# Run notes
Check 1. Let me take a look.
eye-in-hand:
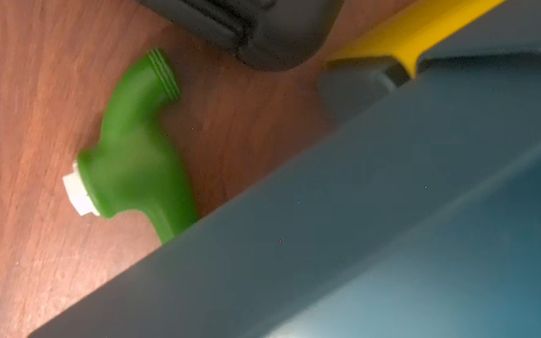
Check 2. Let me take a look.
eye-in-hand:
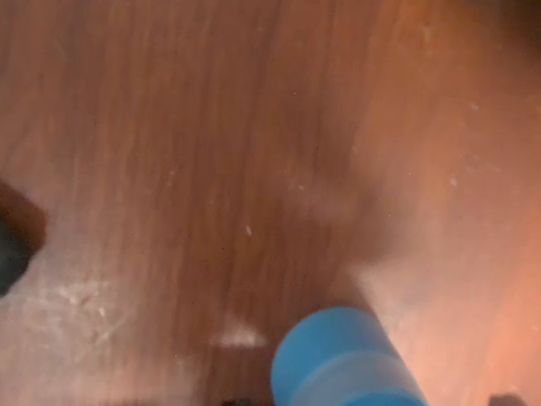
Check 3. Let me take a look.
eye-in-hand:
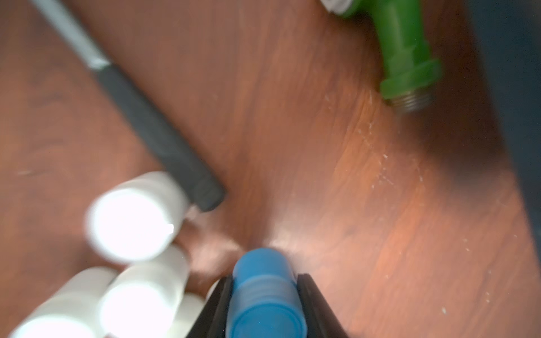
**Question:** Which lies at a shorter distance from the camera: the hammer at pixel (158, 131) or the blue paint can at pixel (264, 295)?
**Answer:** The blue paint can

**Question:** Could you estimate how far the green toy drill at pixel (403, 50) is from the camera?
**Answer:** 9.5 centimeters

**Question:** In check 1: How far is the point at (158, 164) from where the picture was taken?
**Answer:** 16.6 centimeters

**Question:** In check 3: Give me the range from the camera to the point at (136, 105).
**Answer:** 9.4 centimeters

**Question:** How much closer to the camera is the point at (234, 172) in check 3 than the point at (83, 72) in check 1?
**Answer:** 5.4 centimeters

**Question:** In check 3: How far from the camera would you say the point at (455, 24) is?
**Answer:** 11.6 centimeters

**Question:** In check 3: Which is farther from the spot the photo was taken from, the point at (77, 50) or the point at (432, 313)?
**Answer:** The point at (432, 313)

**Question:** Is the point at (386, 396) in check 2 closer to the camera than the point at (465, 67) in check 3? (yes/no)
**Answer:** Yes

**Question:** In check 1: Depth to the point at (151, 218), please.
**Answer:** 17.0 centimeters

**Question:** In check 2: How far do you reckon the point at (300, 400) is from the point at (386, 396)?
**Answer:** 1.9 centimeters

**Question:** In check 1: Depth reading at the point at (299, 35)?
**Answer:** 12.5 centimeters

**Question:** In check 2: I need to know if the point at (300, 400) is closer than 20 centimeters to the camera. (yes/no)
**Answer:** Yes

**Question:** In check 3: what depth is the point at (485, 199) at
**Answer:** 14.9 centimeters

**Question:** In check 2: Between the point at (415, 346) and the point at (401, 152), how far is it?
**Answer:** 5.6 centimeters

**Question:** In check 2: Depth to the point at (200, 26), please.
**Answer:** 10.1 centimeters

